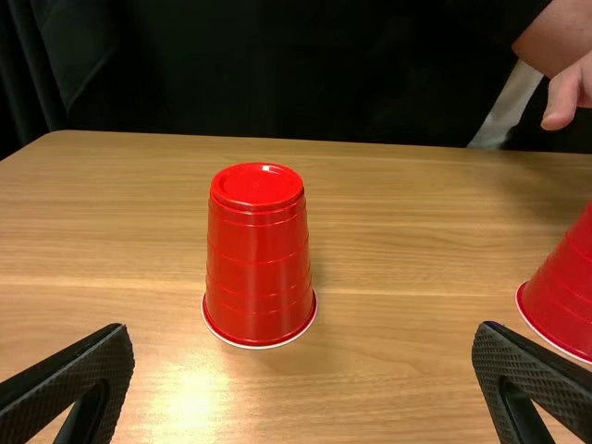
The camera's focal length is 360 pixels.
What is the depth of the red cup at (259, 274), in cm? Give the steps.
True size ≈ 13.4 cm
Opposite edges: (259, 163), (259, 347)
Apparent size = 347 − 163 = 184 px
Distance from the camera = focal length × true size / apparent size = 360 × 13.4 / 184 = 26.2 cm
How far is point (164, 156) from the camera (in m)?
0.530
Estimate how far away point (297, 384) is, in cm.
24.3
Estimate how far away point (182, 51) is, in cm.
62.2
